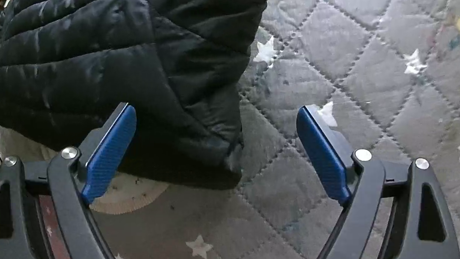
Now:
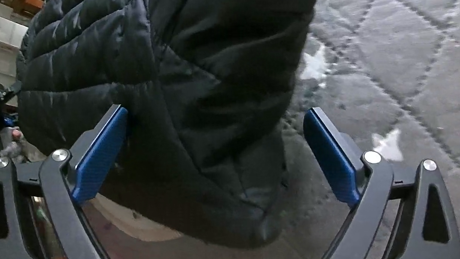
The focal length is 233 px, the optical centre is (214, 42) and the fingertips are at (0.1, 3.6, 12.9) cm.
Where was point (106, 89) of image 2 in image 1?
[99, 55]
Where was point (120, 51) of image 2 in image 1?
[116, 24]
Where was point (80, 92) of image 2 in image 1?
[71, 60]
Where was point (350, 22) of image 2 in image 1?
[295, 21]
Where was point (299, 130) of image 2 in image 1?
[252, 101]
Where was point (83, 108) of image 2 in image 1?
[74, 74]
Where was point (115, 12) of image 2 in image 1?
out of view
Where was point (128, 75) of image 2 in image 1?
[124, 41]
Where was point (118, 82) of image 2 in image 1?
[110, 48]
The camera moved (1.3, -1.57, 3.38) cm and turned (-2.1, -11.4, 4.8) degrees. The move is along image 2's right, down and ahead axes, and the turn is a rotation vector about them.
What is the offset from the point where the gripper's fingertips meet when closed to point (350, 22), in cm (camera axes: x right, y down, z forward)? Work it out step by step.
In image 1: (295, 21)
Lens distortion: large, but it mostly cancels out here
Without the rotation = (295, 21) rotated by (2.1, 11.4, -4.8) degrees = (349, 0)
Parallax in y = 0 − 22 = -22 px
Pixels from centre = 0 − 42 = -42 px
Depth = (focal length × move down − pixels from centre × move ahead) ÷ parallax = (233 × (-1.57) − (-42) × 3.38) ÷ (-22) = (-365.81 − (-141.96)) ÷ (-22) = -223.85 ÷ (-22) = 10.2 cm
Right of the camera ≈ 6.8 cm
Down from the camera ≈ -1.0 cm
Offset = (right, down, depth) − fingertips = (6.8, -1.0, 10.2) − (0.1, 3.6, 12.9) = (6.7, -4.6, -2.7) cm
Between the fingers? no
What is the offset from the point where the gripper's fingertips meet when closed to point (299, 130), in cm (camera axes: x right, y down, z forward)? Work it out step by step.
In image 1: (252, 101)
Lens distortion: too large to triangulate
Estimated depth ≈ 11.0 cm
Right of the camera ≈ 4.4 cm
Down from the camera ≈ 4.6 cm
Offset = (right, down, depth) − fingertips = (4.4, 4.6, 11.0) − (0.1, 3.6, 12.9) = (4.3, 1.0, -1.9) cm
Between the fingers? maybe
